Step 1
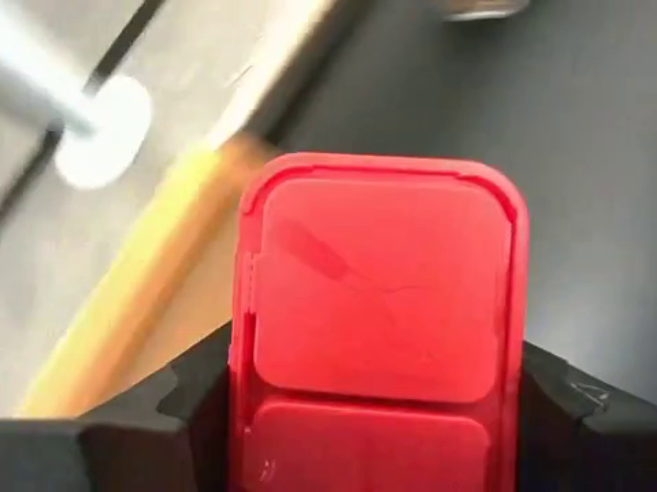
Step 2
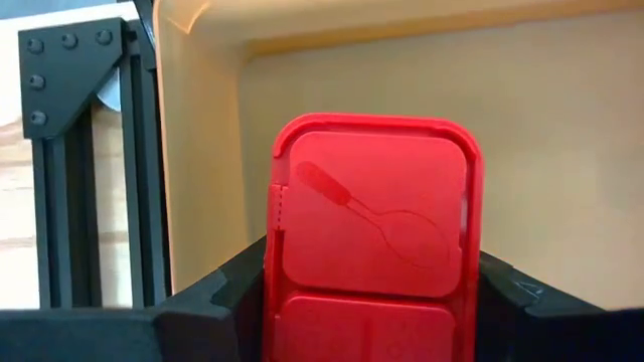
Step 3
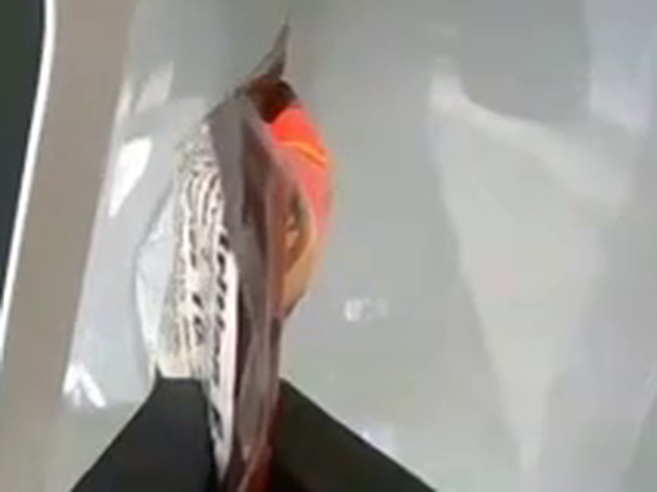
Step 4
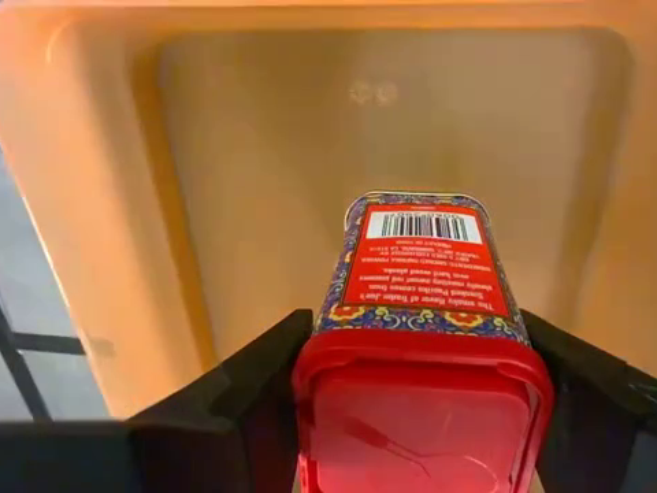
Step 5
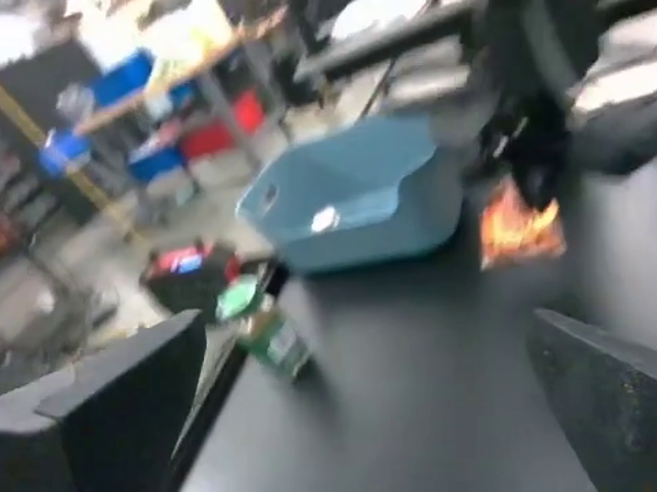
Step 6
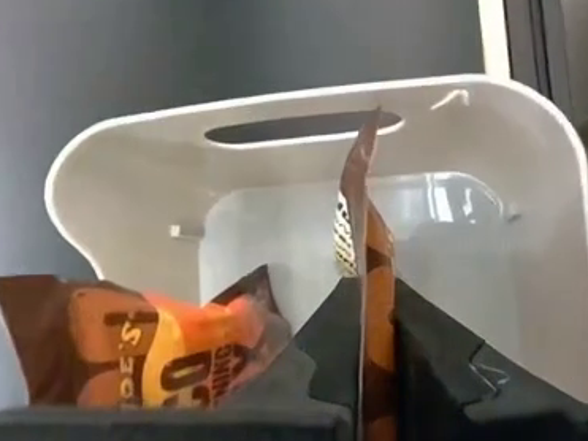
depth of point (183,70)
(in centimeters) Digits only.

21.8

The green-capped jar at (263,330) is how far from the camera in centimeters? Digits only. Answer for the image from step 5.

43.3

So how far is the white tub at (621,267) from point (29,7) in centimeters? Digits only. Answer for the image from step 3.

12.7

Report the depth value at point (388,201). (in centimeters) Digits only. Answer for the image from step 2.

7.0

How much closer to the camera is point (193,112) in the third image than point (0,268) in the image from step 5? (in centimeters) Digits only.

363.9

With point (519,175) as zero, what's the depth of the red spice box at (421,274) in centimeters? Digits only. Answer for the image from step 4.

-5.6

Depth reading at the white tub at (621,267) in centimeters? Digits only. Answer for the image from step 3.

21.1

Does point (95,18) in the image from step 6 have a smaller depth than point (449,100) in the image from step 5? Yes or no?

yes

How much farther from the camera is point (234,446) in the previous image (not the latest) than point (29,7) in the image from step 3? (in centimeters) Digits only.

24.2

